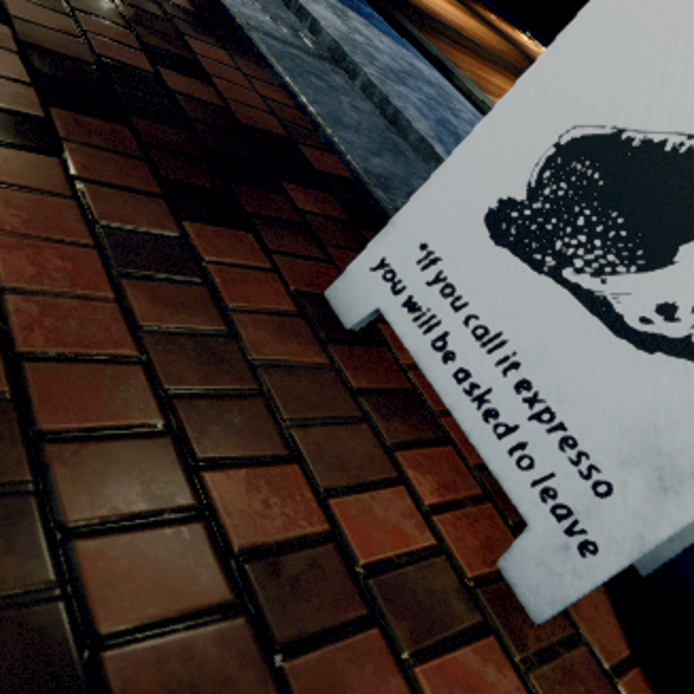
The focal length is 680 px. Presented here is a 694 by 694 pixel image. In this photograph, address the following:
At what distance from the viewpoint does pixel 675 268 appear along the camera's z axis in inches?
39.3

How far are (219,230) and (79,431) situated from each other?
25.6 inches

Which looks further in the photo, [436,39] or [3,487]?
[436,39]

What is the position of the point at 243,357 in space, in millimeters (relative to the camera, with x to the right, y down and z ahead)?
(-180, 17, 1158)

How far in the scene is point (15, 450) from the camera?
2.61 ft

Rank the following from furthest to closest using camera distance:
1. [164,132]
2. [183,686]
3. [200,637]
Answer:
1. [164,132]
2. [200,637]
3. [183,686]

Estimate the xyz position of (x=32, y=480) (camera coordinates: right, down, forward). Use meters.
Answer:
(-0.37, 0.16, 0.78)

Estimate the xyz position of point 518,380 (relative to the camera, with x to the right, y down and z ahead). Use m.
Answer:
(0.28, 0.05, 1.11)

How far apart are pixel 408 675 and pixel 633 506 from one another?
40 centimetres

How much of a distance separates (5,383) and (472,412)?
28.4 inches

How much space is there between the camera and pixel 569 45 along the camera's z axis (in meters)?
1.16

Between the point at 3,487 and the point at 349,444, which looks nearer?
the point at 3,487

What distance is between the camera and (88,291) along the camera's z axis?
1.05 meters

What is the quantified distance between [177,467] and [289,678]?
0.30 metres

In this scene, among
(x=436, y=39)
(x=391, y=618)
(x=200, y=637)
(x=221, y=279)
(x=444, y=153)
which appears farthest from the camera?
(x=436, y=39)

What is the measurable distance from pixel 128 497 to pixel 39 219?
0.54 meters

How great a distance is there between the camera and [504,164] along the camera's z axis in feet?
3.93

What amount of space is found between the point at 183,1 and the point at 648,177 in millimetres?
2022

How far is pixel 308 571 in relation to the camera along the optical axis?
2.99 ft

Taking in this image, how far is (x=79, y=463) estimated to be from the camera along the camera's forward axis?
0.83 m

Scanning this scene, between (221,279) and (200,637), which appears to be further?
(221,279)

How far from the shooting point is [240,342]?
1.19 metres

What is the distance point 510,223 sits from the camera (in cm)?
117
